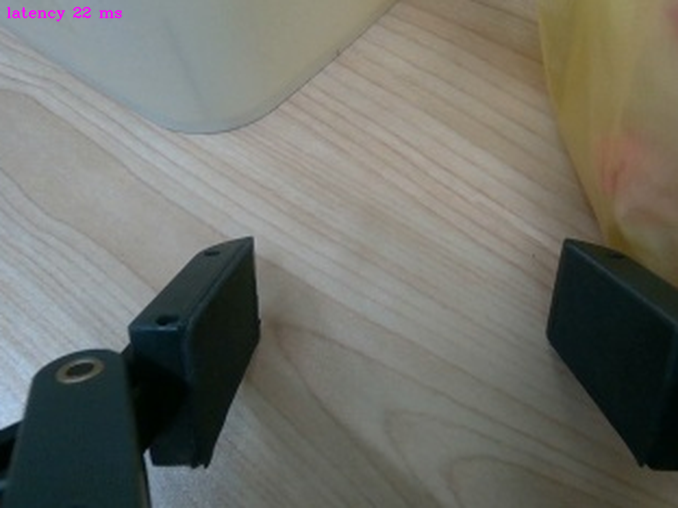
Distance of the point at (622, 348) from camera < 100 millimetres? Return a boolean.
true
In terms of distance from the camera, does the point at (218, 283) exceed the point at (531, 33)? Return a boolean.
false
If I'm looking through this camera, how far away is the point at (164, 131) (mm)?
It's about 136 millimetres away.
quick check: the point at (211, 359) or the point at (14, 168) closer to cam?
The closer one is the point at (211, 359).
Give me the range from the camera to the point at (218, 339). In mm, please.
About 75 millimetres.
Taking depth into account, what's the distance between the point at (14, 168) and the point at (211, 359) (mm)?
My estimate is 99 millimetres.
